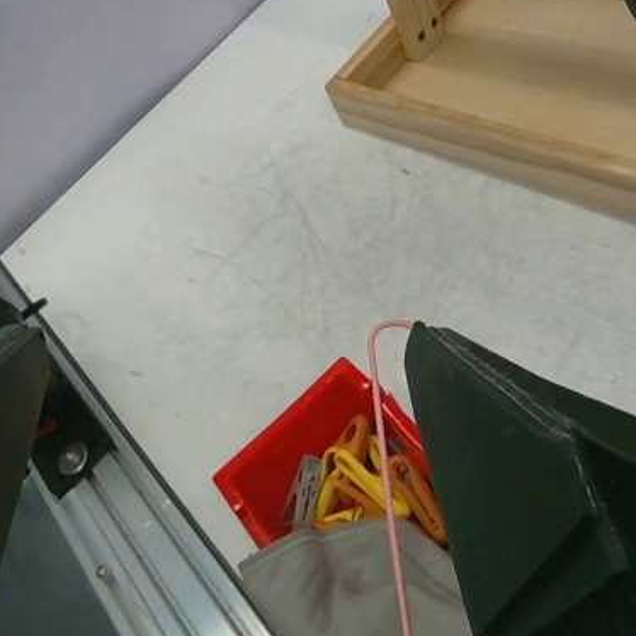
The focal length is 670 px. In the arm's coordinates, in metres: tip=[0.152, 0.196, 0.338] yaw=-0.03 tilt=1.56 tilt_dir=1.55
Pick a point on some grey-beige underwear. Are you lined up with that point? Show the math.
Grey-beige underwear: at (340, 601)
Spot straight below the gripper: (489, 612)
Error right in the image ≈ -0.065 m
Error up in the image ≈ -0.001 m
Image right, in the arm's axes = (cos(yaw), sin(yaw)) = (cos(-0.03), sin(-0.03)) = (1.000, -0.030)
Image up, in the arm's axes = (-sin(yaw), cos(yaw)) = (0.030, 1.000)
Move = error right * image right + error up * image up = -0.065 * (1.000, -0.030) + (-0.001) * (0.030, 1.000) = (-0.065, 0.001) m
Target = tip + move = (0.152, 0.196) + (-0.065, 0.001) = (0.087, 0.197) m
Distance to move = sqrt((-0.065)^2 + 0.001^2) = 0.065 m
Lined up (within 0.02 m)? 0.065 >= 0.02, so no
